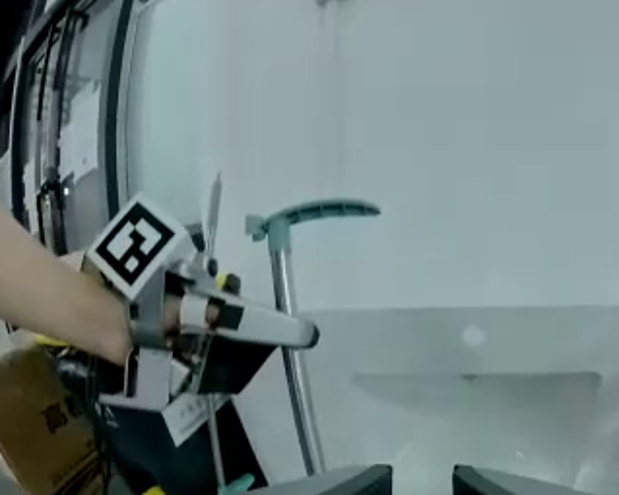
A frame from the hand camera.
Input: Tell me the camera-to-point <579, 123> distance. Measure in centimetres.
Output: ~42.2 cm.
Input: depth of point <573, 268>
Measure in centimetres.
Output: ~43.8 cm.
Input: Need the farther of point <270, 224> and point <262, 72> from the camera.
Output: Point <262, 72>.
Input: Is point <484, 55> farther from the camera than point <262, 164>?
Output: No.
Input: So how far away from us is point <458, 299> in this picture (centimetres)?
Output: ~55.7 cm.
